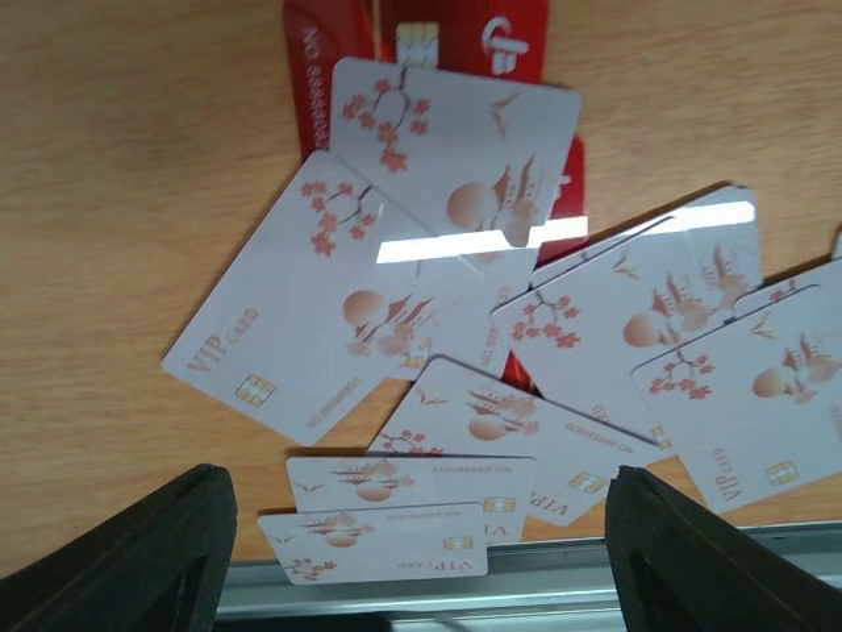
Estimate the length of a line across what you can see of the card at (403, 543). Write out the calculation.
Actual size ~ 8.5 cm
Edge pixels: (276, 551), (484, 538)
Apparent size = sqrt((484 - 276)**2 + (551 - 538)**2) = 208 px
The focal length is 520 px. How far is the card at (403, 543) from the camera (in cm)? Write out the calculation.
Distance = focal length * actual size / apparent size = 520 * 8.5 / 208 = 21.2 cm
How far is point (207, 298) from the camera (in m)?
0.142
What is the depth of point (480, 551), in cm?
20.7
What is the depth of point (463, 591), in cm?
22.6
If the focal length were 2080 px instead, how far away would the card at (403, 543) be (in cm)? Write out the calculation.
Distance = focal length * actual size / apparent size = 2080 * 8.5 / 208 = 85.0 cm
